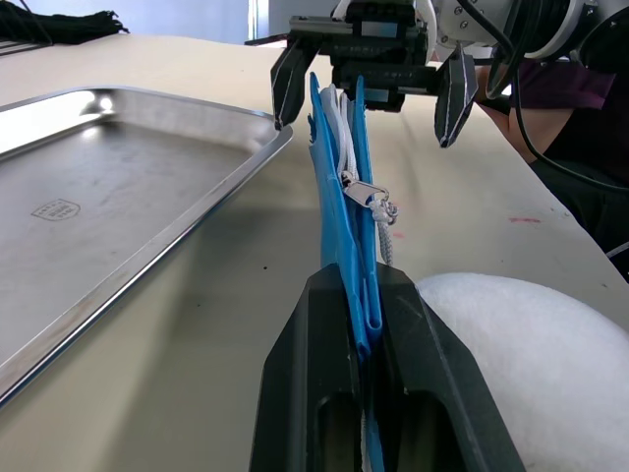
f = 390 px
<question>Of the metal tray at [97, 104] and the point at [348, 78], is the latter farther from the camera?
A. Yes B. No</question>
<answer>B</answer>
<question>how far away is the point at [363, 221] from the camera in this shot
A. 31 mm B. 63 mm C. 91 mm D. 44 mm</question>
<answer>C</answer>
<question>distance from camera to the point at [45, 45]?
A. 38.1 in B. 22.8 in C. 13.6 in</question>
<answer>B</answer>
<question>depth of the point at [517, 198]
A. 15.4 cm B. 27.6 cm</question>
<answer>B</answer>
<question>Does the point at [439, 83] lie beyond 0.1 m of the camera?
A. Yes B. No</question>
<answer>A</answer>
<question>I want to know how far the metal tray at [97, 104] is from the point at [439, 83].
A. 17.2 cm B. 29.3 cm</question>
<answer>B</answer>
